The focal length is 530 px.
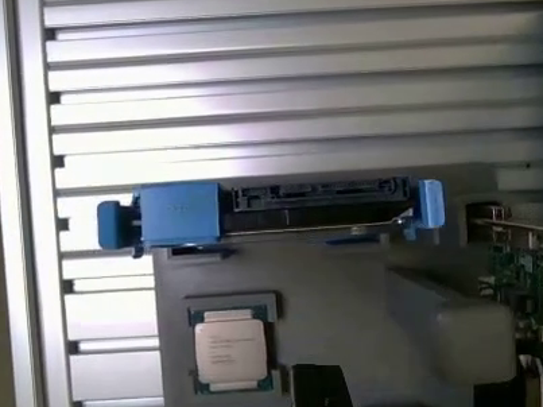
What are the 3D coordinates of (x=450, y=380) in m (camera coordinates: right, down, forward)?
(0.066, 0.065, 0.190)

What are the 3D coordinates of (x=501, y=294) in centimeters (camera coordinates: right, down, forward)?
(12.2, 4.8, 27.8)

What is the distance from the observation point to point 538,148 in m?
0.334

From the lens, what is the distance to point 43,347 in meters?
0.332

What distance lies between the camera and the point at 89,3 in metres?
0.335

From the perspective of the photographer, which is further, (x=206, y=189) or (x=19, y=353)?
(x=19, y=353)

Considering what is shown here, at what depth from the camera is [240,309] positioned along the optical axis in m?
0.314

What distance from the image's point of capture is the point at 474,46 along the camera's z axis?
33.3 cm

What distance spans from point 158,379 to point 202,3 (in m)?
0.237

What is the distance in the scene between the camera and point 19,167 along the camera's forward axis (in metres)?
0.331

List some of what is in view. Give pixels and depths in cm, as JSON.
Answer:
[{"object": "cpu", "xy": [232, 349], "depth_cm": 30.9}, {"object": "desk", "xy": [317, 35], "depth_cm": 33.5}, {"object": "grey holder", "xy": [342, 301], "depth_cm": 32.3}]

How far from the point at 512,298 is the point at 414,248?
0.069 m

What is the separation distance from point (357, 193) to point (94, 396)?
0.797 ft

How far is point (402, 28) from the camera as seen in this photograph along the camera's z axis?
0.334m

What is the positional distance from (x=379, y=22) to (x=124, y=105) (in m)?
0.167

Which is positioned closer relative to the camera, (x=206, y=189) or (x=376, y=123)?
(x=206, y=189)

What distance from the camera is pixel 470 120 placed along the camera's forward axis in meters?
0.334
